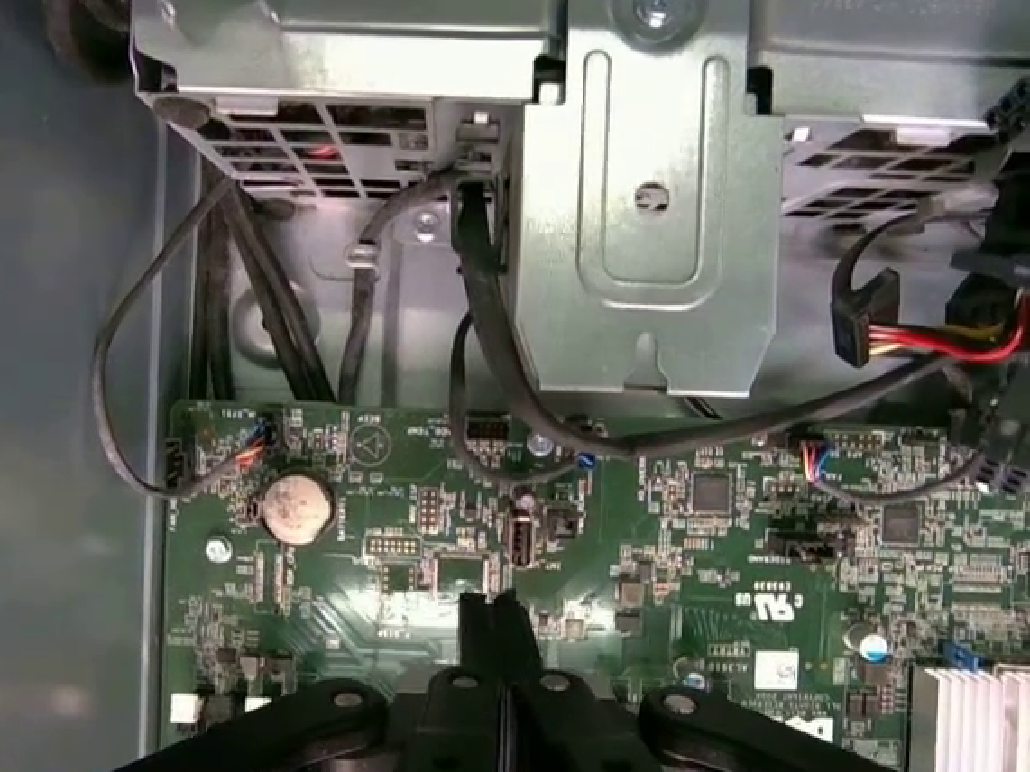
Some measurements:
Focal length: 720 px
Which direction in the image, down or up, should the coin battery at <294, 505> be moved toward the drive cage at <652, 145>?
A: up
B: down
A

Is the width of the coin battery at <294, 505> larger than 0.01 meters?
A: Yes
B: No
A

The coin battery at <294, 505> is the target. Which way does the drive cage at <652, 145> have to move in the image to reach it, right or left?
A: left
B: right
A

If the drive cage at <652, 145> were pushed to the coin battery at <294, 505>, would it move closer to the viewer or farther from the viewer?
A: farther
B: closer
A

